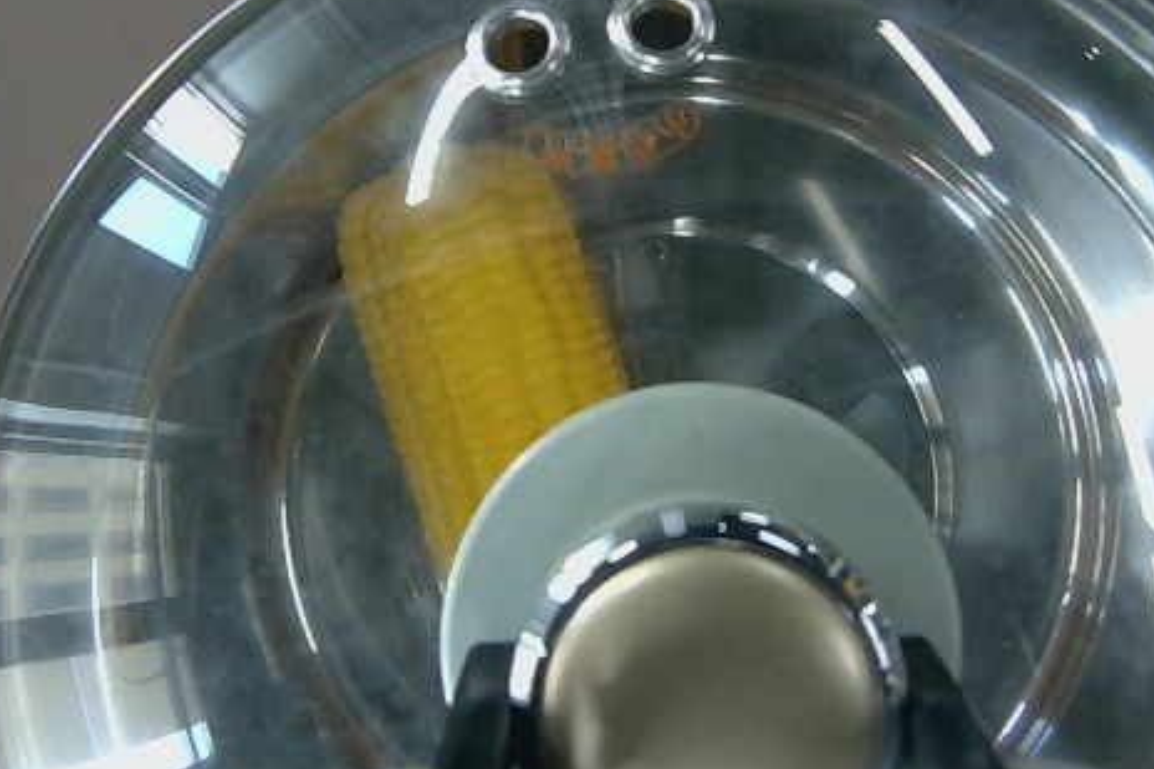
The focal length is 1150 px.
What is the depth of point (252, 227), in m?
0.206
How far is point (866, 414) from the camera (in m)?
0.234
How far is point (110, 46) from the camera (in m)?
0.325
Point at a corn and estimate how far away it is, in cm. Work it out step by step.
Location: (481, 317)
Opposite edges: (377, 381), (601, 306)
Size in the image = √((601 − 377)² + (381 − 306)²) = 236 px
Physical size ≈ 4.7 cm
Distance = focal length × physical size ÷ size in the image = 1150 × 4.7 ÷ 236 = 22.9 cm
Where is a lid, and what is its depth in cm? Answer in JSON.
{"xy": [590, 130], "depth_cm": 21.7}
